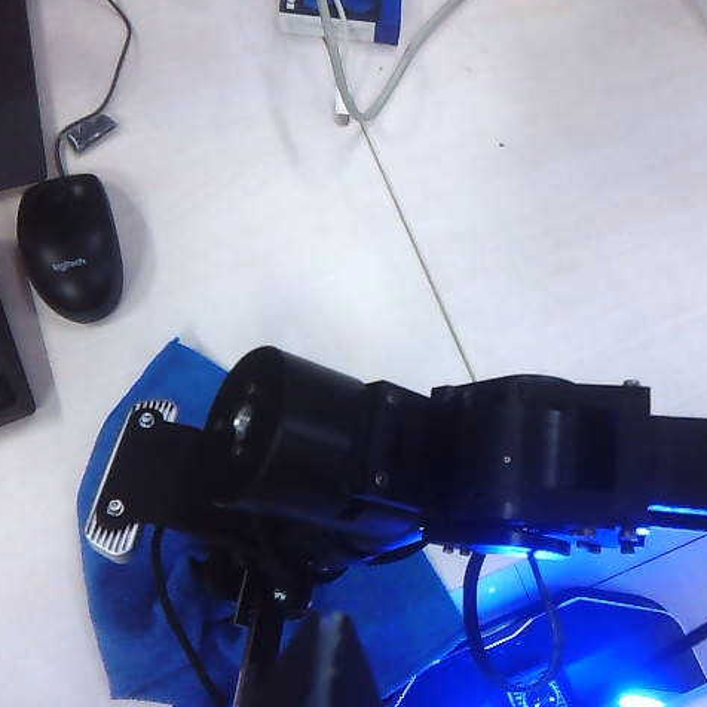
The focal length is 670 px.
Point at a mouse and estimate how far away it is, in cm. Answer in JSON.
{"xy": [70, 247], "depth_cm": 44.6}
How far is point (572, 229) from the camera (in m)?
0.52
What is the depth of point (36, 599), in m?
0.41
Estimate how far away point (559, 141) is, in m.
0.54
